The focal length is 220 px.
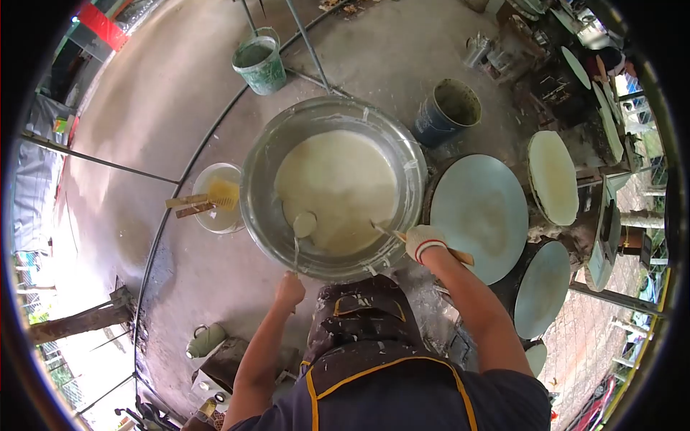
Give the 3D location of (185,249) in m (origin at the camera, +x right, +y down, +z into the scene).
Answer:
(-1.174, 0.226, 1.286)

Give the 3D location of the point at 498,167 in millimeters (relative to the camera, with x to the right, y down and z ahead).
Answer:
(463, -156, 543)

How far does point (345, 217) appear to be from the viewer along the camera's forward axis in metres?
0.772

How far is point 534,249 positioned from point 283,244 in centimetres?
91.5

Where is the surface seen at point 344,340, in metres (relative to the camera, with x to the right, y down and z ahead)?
(-0.004, 0.228, 0.368)

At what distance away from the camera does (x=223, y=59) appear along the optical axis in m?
1.473

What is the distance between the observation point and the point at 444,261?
406mm

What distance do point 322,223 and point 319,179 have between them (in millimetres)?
154

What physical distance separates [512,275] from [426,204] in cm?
42.6

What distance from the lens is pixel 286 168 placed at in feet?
2.442

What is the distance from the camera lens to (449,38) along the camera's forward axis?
1.490 metres

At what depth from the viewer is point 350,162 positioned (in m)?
0.738

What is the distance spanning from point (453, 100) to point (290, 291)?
1401 mm

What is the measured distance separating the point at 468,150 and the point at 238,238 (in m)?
1.819

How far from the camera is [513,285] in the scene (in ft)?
1.910

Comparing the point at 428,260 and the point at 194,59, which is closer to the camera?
the point at 428,260

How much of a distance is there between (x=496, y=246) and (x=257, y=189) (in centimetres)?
76.9

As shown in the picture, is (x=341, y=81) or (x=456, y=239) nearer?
(x=456, y=239)

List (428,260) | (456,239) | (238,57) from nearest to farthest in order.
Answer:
(428,260) < (456,239) < (238,57)

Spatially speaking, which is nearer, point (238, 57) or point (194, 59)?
point (238, 57)

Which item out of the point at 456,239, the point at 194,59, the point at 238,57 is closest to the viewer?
the point at 456,239

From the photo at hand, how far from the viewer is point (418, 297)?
1383 millimetres

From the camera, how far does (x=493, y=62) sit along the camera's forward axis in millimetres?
1250
